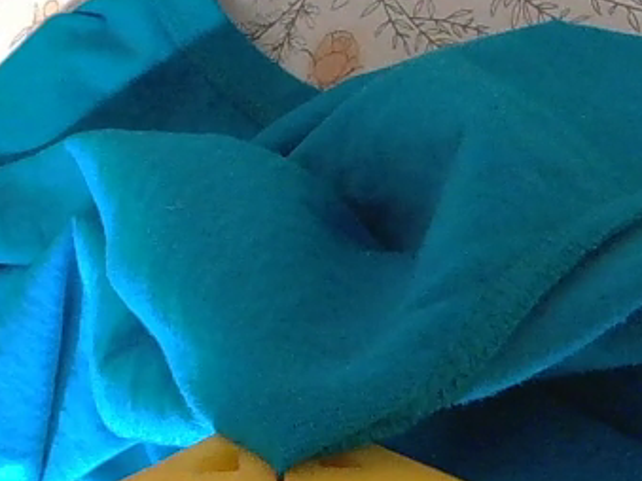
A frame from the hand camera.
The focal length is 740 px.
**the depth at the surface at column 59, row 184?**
about 24.5 centimetres

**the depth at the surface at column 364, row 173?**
about 17.2 centimetres

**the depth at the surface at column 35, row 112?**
about 27.5 centimetres

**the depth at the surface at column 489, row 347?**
about 9.5 centimetres

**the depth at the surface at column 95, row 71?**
about 27.0 centimetres

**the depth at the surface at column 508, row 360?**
about 9.7 centimetres

